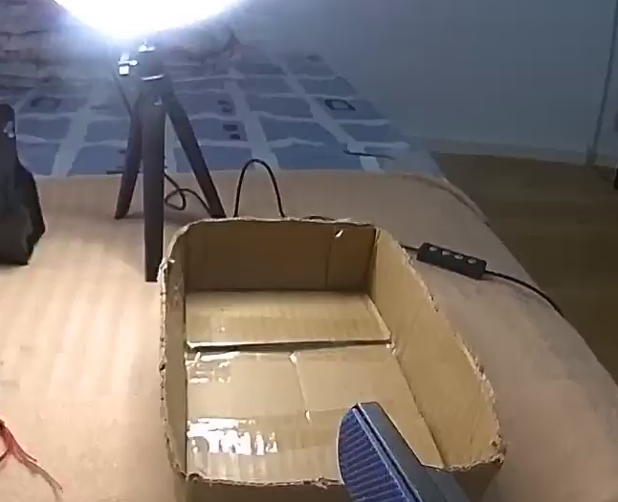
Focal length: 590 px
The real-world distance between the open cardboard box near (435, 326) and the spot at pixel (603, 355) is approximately 0.85 meters.
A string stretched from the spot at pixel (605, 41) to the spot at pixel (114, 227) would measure 1.99 meters.
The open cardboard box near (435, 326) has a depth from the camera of 0.38 meters.
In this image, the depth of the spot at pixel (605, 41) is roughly 1.88 meters.
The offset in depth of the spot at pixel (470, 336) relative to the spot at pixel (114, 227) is -0.11 meters.
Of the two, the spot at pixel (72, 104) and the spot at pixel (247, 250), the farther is the spot at pixel (72, 104).
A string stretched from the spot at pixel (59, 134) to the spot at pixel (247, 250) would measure 0.55 meters.
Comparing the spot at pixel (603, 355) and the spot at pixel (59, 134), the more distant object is the spot at pixel (603, 355).
